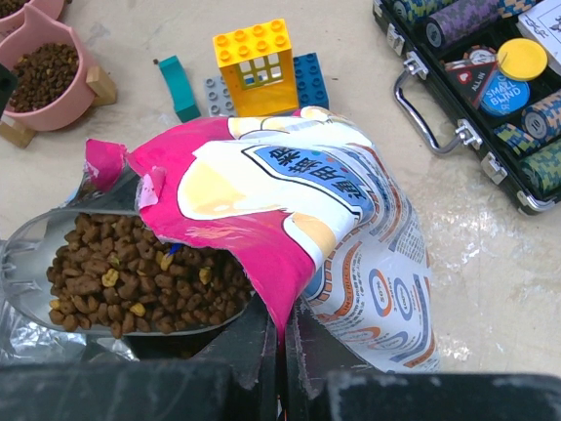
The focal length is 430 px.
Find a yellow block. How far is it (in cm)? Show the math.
Pixel: (259, 63)
Endpoints: (223, 79), (293, 63)
Size in pixels = sqrt((293 - 223)^2 + (79 - 63)^2) = 72 px
Real size ≈ 6.3 cm
Depth = focal length * real size / size in pixels = 430 * 6.3 / 72 = 37.6 cm
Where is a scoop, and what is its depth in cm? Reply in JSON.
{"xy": [24, 259], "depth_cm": 19.7}
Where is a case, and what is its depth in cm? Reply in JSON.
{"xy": [410, 54], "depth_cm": 45.0}
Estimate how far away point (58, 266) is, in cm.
20.3
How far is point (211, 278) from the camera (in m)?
0.197
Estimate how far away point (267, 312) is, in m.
0.116
